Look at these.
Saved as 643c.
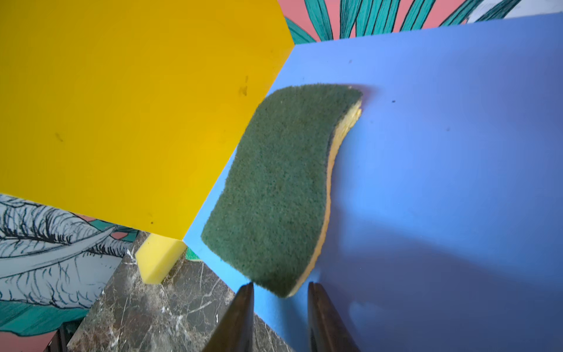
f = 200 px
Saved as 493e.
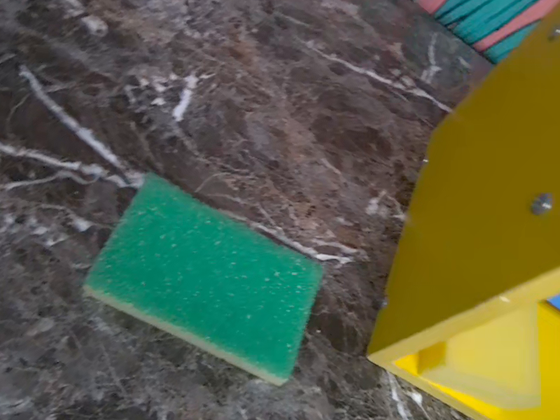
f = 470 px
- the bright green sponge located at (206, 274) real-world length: 4.4 inches.
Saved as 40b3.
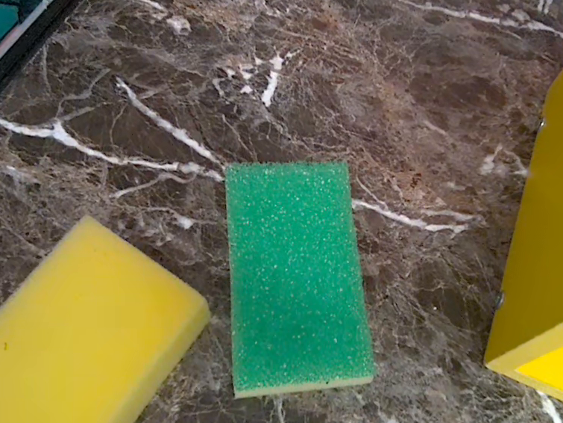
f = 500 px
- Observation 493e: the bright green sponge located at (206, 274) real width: 2.7 inches.
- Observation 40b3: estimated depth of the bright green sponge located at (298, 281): 10.1 inches.
